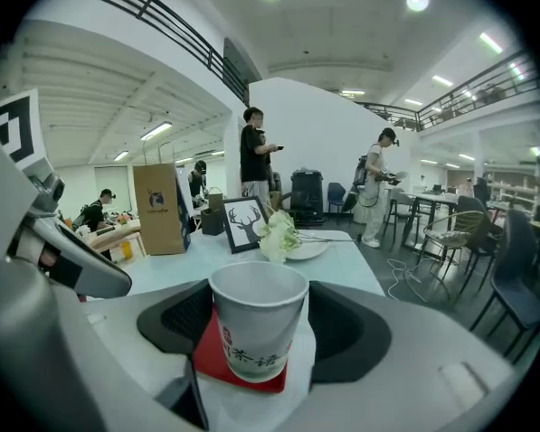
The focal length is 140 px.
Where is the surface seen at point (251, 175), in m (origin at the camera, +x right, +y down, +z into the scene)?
(-0.205, -0.462, 1.525)

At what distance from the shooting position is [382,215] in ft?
4.915

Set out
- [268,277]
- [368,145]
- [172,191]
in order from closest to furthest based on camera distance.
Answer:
1. [268,277]
2. [172,191]
3. [368,145]

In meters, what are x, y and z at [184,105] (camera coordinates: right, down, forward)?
(-1.704, -2.255, 2.020)

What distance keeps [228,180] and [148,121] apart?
95.21 inches

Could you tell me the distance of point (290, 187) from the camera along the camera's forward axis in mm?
2881

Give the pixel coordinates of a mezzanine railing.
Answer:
(480, 84)

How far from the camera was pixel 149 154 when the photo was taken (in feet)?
11.721

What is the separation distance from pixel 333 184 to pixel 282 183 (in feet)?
3.460

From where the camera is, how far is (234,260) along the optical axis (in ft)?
1.110

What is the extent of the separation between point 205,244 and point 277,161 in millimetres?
2771

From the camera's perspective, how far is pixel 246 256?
0.357 metres

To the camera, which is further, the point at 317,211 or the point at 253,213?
the point at 317,211

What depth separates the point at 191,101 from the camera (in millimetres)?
1979

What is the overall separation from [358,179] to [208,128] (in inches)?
143.39

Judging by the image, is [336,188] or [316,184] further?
[336,188]

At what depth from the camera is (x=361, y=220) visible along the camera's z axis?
96.36 inches

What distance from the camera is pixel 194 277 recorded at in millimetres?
265
